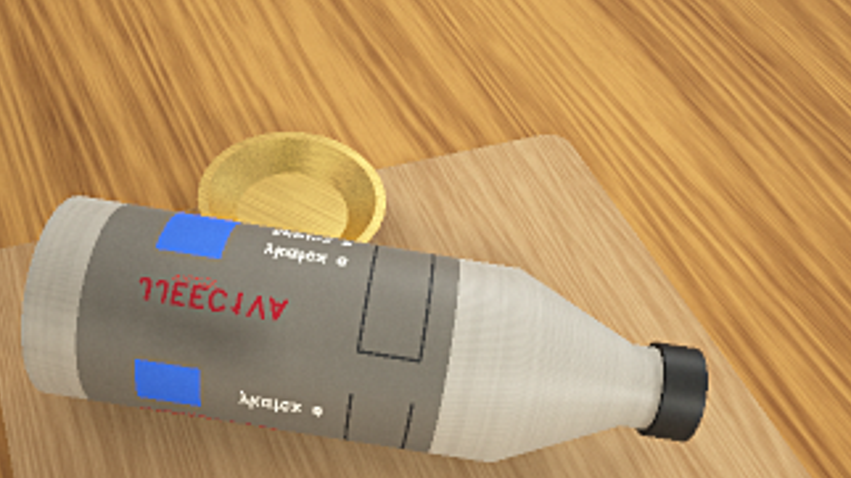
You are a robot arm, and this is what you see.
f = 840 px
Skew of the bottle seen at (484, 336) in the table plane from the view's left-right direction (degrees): 6
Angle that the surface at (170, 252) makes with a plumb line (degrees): 89
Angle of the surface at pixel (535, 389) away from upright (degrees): 40
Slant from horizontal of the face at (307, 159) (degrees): 41
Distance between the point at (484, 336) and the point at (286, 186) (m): 0.136
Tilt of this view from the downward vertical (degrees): 42
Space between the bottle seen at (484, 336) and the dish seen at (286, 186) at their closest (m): 0.012
